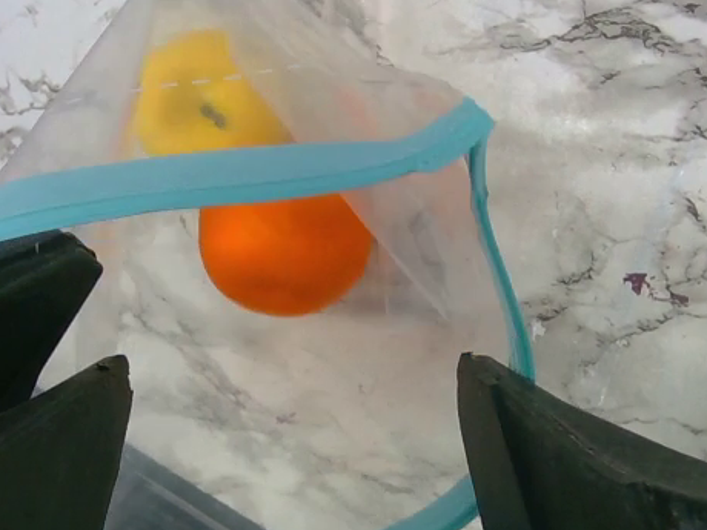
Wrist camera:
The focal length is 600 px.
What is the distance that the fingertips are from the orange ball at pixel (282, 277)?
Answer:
Something like 8.9 centimeters.
